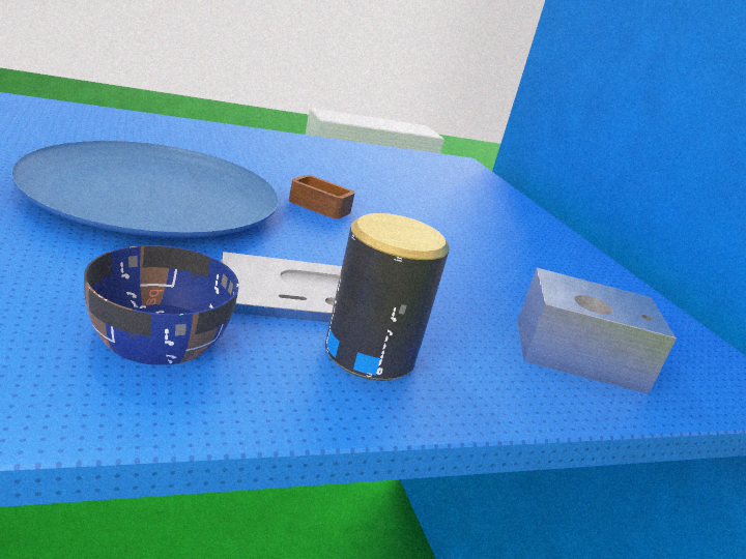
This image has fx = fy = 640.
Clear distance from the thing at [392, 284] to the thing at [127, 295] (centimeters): 7.2 centimetres
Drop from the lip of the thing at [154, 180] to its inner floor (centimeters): 1.8 centimetres
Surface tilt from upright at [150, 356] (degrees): 27 degrees
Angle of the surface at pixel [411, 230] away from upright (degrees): 90 degrees
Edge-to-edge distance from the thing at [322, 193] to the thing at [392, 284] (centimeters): 25.8 centimetres
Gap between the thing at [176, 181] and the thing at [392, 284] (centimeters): 17.1 centimetres
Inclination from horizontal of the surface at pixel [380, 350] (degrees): 90 degrees
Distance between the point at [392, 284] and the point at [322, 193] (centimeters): 34.7 centimetres
